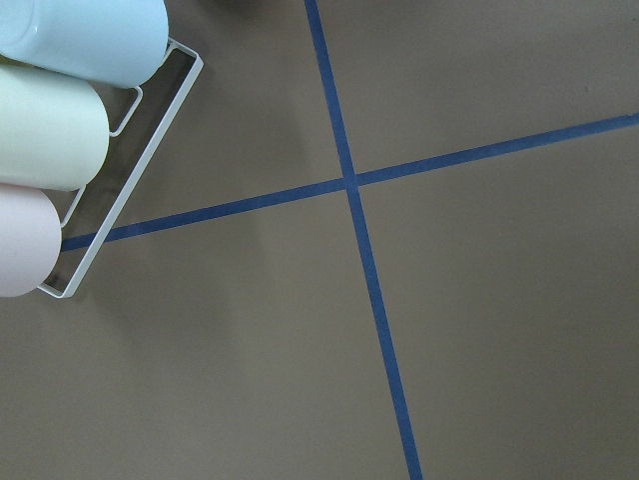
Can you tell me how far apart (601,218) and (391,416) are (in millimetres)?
232

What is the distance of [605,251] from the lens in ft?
1.22

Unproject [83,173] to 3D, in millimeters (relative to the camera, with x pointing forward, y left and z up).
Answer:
(295, 150, 44)

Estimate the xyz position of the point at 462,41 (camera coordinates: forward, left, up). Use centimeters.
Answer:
(38.5, -11.8, 16.7)

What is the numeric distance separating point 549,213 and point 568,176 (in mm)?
34

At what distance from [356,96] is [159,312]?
241 mm

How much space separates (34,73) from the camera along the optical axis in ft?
0.88

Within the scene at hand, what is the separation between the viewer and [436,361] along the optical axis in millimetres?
372

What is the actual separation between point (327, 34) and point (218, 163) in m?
0.14

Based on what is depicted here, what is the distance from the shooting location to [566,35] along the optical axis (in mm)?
382

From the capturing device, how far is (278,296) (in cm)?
37.9

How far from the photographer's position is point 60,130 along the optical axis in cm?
27.3

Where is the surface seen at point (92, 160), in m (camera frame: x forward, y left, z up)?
(0.294, 0.144, 0.052)

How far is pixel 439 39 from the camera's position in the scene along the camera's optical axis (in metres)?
0.39

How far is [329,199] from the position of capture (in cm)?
38.2

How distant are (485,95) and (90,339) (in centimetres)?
38.2

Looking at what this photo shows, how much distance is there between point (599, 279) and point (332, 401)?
23.5cm

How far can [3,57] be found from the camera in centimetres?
25.9
